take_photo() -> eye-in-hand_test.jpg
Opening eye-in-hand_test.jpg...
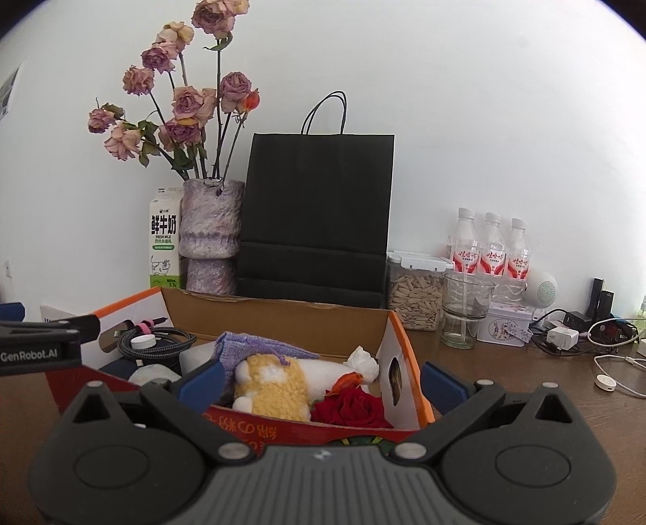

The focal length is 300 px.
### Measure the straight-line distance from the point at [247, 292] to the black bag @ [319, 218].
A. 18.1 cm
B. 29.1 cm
A.

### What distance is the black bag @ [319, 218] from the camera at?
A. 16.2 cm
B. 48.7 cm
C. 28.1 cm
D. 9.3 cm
B.

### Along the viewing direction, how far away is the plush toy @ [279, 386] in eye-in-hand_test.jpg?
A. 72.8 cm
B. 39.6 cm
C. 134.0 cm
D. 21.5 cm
D.

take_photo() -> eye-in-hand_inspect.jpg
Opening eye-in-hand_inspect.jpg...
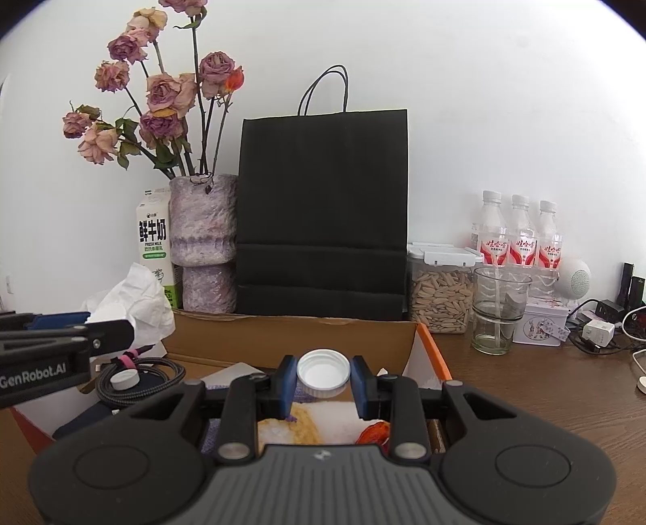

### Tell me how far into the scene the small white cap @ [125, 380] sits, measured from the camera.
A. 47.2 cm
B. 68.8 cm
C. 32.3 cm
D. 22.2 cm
D.

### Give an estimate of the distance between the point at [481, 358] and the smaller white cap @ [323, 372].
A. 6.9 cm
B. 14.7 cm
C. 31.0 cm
C.

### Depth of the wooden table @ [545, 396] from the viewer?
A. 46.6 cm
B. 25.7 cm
B.

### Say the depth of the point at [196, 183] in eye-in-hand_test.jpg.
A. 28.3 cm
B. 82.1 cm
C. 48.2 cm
C.

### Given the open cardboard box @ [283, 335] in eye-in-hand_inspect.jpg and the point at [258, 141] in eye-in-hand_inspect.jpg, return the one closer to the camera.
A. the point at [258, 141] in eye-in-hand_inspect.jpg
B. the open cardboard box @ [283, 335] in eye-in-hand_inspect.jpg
B.

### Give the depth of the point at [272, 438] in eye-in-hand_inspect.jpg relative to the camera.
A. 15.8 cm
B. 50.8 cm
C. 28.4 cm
A.

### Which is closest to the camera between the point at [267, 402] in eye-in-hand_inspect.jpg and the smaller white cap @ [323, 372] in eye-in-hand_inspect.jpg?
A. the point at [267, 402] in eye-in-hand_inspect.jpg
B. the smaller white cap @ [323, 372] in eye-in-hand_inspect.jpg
A.

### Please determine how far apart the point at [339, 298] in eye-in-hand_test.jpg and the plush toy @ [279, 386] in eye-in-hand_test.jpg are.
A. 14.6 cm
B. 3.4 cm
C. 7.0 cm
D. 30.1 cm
D.

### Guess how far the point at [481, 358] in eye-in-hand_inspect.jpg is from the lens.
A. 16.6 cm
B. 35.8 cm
B.

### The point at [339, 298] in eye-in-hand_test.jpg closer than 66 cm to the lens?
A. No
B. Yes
B.

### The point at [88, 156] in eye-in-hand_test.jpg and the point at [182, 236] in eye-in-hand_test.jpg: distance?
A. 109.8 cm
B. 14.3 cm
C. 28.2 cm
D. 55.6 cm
D.

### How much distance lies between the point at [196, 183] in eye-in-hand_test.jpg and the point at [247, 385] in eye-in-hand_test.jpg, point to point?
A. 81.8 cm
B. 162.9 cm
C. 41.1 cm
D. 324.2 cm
C.

